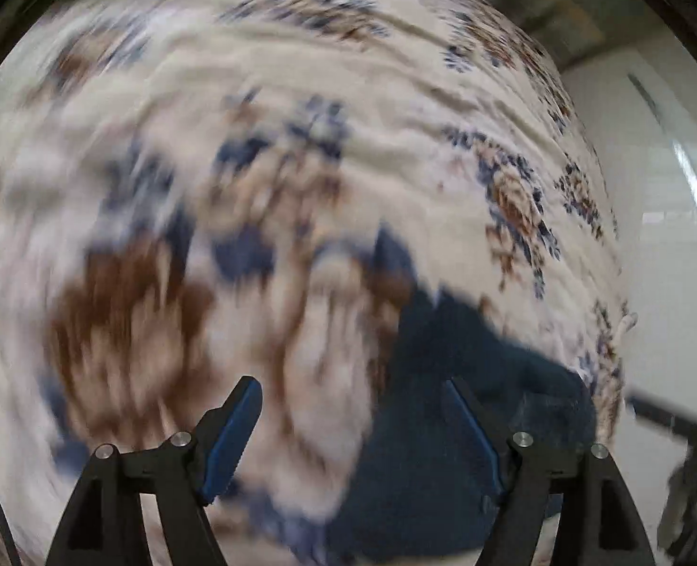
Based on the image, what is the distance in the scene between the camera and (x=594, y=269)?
415 millimetres

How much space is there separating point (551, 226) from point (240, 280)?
437mm

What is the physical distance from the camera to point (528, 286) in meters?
0.310

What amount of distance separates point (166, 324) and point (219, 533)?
155 millimetres

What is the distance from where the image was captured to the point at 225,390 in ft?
0.520

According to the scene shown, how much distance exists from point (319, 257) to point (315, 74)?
218 mm

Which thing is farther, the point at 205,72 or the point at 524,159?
the point at 524,159

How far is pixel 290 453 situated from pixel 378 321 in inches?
4.53

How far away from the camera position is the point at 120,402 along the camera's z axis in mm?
130

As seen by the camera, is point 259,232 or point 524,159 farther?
point 524,159

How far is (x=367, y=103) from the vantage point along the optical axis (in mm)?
272

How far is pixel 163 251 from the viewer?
0.165 meters

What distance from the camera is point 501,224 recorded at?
1.006ft

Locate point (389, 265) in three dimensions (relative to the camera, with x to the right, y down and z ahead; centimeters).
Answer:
(3.3, -1.4, 23.3)

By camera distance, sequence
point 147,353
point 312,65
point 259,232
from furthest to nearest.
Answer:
1. point 312,65
2. point 259,232
3. point 147,353

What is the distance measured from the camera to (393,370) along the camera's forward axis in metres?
0.210

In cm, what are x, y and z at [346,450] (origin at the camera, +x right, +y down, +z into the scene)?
(-0.2, 11.8, 18.2)

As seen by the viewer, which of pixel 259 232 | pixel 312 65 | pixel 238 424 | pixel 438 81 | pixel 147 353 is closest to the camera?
pixel 238 424

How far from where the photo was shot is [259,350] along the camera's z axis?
0.567 ft

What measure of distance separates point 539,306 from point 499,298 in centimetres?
8.9

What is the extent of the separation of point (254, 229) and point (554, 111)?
77.3 centimetres

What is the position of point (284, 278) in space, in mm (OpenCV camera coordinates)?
(-43, -3, 194)

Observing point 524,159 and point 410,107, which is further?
point 524,159
